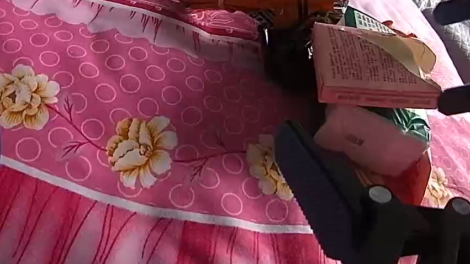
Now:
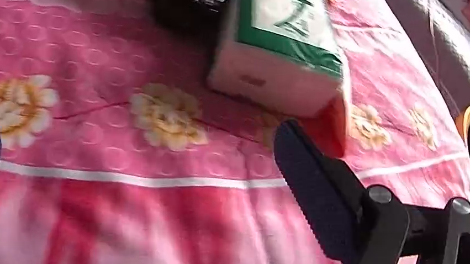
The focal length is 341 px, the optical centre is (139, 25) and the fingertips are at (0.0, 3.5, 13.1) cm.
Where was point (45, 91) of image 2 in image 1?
[165, 134]
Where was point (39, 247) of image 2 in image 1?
out of view
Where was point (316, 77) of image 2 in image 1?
[408, 140]
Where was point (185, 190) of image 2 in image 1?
[291, 237]
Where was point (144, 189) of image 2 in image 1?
[257, 234]
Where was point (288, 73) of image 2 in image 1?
[385, 135]
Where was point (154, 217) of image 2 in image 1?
[264, 260]
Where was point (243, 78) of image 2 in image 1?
[348, 137]
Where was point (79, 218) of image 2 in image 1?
[198, 258]
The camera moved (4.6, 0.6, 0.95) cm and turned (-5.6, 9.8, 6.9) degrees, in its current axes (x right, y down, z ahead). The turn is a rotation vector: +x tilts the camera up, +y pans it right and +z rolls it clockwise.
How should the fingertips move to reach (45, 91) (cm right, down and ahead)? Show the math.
In image 1: (165, 134)
Lens distortion: too large to triangulate
Estimated depth: about 19.9 cm
Right of the camera: about -5.7 cm
Down from the camera: about 4.1 cm
Offset = (right, down, depth) - fingertips = (-5.7, 4.1, 19.9) - (0.0, 3.5, 13.1) = (-5.7, 0.6, 6.8) cm
Would the fingertips close on that exact spot? no
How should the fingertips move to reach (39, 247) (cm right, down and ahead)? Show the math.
In image 1: out of view, so can't triangulate
Estimated depth: about 12.5 cm
Right of the camera: about -4.5 cm
Down from the camera: about 10.1 cm
Offset = (right, down, depth) - fingertips = (-4.5, 10.1, 12.5) - (0.0, 3.5, 13.1) = (-4.5, 6.6, -0.6) cm
Would the fingertips close on that exact spot? no
